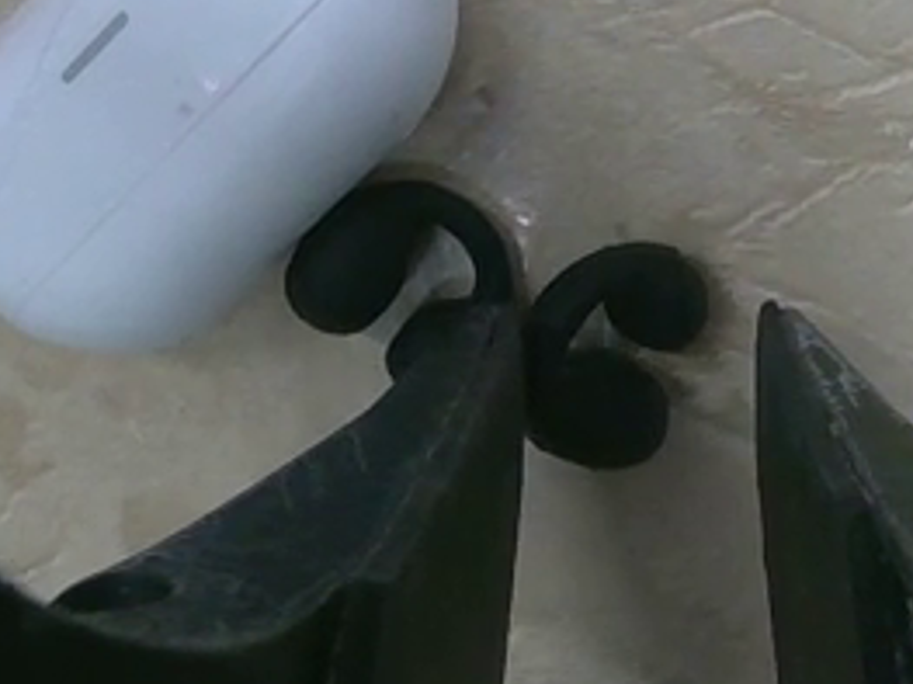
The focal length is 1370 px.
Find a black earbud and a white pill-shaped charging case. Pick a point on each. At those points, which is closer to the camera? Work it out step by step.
Black earbud: at (598, 404), depth: about 16.3 cm
White pill-shaped charging case: at (244, 39), depth: about 14.0 cm
Depths: 14.0 < 16.3
Closer to the camera: white pill-shaped charging case
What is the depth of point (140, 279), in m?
0.146
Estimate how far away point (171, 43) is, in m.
0.140
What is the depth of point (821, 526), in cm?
9.2
